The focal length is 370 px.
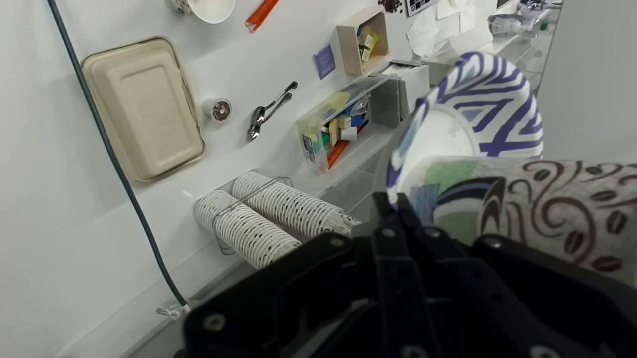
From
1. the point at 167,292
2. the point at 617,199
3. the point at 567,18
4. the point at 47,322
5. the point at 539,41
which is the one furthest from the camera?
the point at 539,41

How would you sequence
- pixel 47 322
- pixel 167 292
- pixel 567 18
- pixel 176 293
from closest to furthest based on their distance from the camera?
pixel 567 18, pixel 176 293, pixel 47 322, pixel 167 292

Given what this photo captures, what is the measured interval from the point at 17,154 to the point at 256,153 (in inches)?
18.03

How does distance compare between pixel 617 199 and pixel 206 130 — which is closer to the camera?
pixel 617 199

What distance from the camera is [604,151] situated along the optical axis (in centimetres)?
32.1

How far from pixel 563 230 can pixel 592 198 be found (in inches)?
0.59

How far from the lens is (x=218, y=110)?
0.733 meters

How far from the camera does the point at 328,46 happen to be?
3.144 ft

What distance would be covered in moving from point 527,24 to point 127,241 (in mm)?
1766

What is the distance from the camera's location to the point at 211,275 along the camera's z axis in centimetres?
81.8

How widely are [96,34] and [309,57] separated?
0.478 metres

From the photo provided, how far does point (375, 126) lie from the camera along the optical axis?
1.161 meters

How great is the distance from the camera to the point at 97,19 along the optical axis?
57.7cm

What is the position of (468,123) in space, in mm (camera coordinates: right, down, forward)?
(84, -32, 209)

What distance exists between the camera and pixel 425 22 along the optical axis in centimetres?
126.5

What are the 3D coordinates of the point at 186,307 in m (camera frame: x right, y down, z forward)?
(-0.227, 0.216, 0.619)

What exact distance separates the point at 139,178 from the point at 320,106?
0.507 m

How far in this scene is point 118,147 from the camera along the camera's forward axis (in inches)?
24.56

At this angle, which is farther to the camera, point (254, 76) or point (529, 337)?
point (254, 76)

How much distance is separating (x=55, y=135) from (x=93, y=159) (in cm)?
6.8

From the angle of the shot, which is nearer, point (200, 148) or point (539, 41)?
point (200, 148)

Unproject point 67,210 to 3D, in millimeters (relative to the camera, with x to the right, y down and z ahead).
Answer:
(-440, 52, 636)

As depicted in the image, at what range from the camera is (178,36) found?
67.6cm
